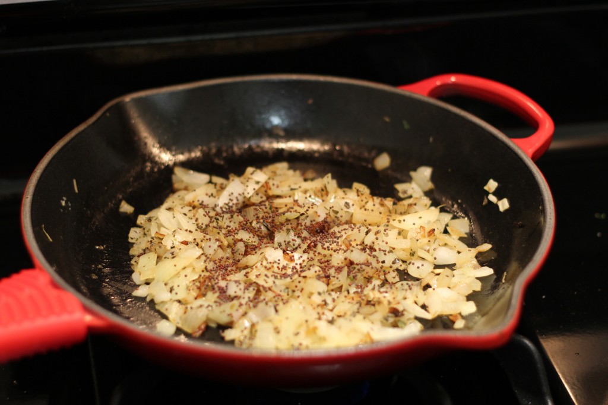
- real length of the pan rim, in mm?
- Approximately 260 millimetres
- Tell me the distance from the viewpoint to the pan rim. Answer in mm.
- Approximately 396 millimetres
